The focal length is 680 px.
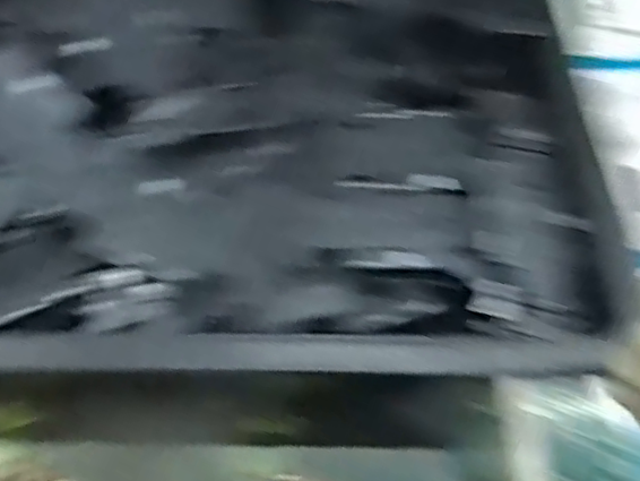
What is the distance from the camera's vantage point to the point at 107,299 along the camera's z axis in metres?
0.307

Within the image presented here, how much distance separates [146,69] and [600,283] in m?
0.237

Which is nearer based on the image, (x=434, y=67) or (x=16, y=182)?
(x=16, y=182)

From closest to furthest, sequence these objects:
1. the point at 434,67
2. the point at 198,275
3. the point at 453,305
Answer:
the point at 198,275 → the point at 453,305 → the point at 434,67

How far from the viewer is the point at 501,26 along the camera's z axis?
405 mm

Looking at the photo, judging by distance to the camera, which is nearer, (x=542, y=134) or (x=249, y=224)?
(x=249, y=224)

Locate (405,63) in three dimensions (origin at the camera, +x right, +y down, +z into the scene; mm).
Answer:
(44, -98, 387)

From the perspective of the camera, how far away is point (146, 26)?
33.9cm

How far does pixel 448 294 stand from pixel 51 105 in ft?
0.699

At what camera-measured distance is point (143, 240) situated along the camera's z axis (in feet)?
1.018

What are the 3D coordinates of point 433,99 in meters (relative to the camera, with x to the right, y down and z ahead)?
(0.058, -0.077, 0.382)

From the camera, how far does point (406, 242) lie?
13.78 inches

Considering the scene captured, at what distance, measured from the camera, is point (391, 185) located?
1.181 feet

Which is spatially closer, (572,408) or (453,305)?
(453,305)

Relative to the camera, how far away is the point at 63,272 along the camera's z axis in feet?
0.973

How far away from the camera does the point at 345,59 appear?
0.379 meters

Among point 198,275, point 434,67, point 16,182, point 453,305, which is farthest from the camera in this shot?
point 434,67

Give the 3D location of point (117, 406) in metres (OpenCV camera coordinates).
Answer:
(-0.116, 0.094, 0.378)

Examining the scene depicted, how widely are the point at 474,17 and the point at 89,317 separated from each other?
0.886 feet

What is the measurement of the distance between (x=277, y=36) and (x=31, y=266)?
0.591ft

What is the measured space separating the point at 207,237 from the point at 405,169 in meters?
0.109

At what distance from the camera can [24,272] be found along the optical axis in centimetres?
30.3

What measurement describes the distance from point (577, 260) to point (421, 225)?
2.77 inches
